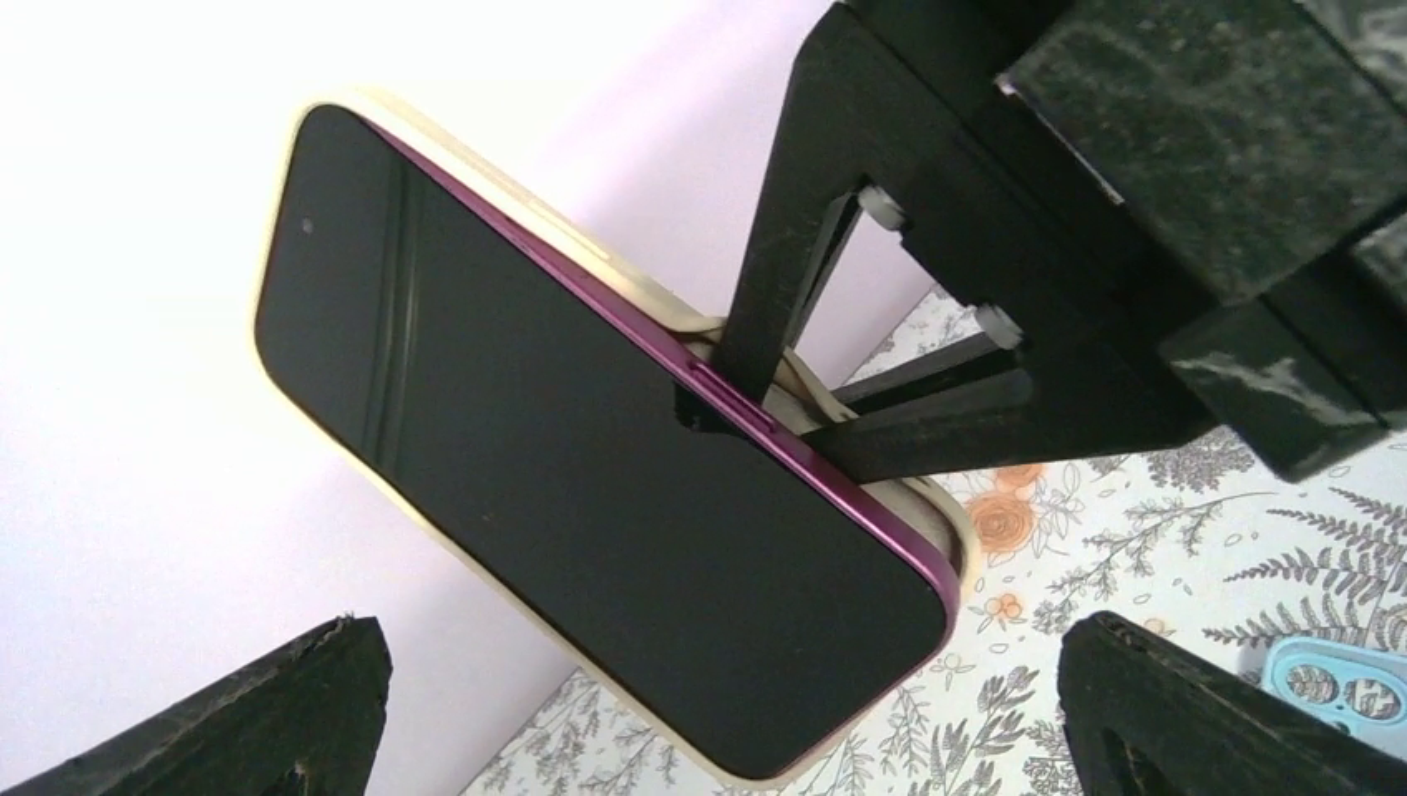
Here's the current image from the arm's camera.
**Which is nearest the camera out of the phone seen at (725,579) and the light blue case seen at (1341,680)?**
the phone

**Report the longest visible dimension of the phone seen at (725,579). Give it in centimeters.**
14.5 cm

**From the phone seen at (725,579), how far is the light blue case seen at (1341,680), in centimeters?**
31.1 cm

